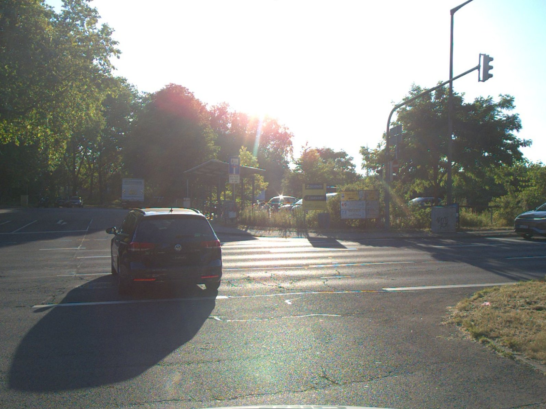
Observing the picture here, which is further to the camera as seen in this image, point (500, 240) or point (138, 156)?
point (138, 156)

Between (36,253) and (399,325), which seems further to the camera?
(36,253)

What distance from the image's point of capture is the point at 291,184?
78.7 meters

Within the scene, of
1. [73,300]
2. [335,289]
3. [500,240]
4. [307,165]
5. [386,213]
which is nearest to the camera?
[73,300]

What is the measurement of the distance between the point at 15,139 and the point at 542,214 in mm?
43216

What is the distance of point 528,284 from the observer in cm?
1039

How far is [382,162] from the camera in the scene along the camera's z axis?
29.6m

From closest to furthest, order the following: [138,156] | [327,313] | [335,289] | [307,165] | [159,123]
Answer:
[327,313]
[335,289]
[159,123]
[138,156]
[307,165]

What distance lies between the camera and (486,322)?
7128 millimetres

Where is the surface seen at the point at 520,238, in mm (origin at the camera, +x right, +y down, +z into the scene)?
(10707, 1410, 23867)

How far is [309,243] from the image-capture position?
21414 millimetres

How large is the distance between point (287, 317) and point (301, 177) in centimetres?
7030

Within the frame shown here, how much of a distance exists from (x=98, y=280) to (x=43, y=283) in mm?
1108

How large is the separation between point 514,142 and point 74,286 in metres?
21.1

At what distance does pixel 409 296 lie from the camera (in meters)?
9.62

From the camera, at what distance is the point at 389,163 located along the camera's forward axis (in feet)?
97.2

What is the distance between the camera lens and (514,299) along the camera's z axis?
28.3 ft

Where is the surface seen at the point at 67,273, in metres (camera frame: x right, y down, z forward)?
(-4.87, 1.57, 13.09)

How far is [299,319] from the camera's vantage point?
24.9 feet

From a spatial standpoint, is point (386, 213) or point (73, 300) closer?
point (73, 300)

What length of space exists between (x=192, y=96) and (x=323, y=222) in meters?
51.1

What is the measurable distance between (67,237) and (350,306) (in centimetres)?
2049

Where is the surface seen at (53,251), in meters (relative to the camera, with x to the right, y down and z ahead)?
(-7.68, 1.55, 19.30)
